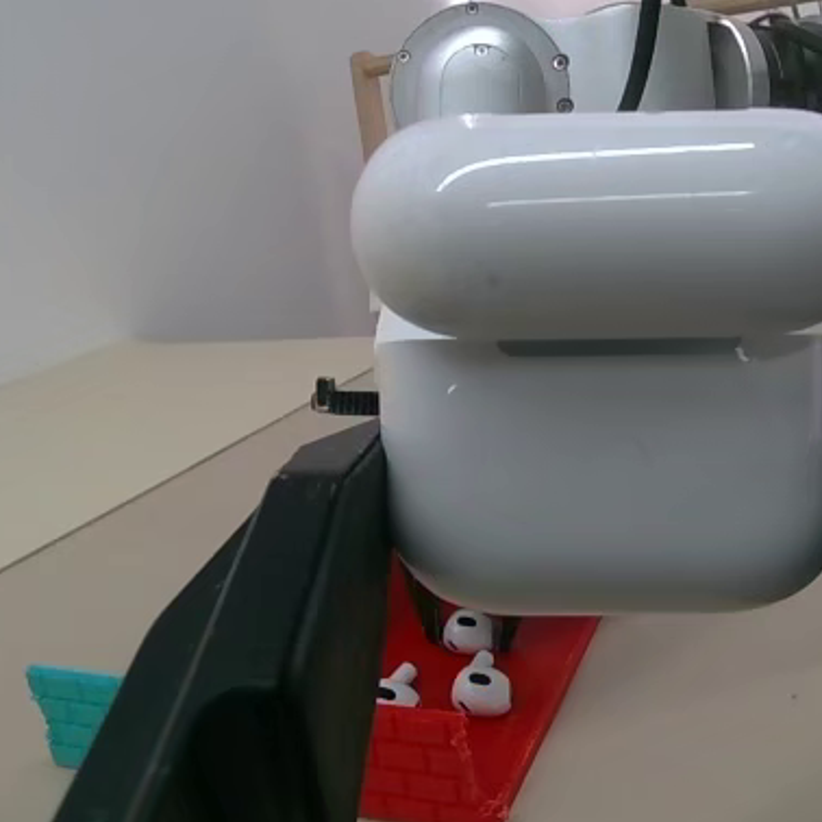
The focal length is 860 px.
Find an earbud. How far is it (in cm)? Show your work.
Position in the image: (479, 688)
Edge pixels: (463, 670), (505, 711)
Size in pixels = √((505 - 463)² + (711 - 670)²) = 59 px
True size ≈ 1.7 cm
Depth = focal length · true size / size in pixels = 860 · 1.7 / 59 = 24.8 cm
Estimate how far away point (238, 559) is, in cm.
6.9
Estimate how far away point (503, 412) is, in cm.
8.6
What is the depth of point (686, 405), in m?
0.085
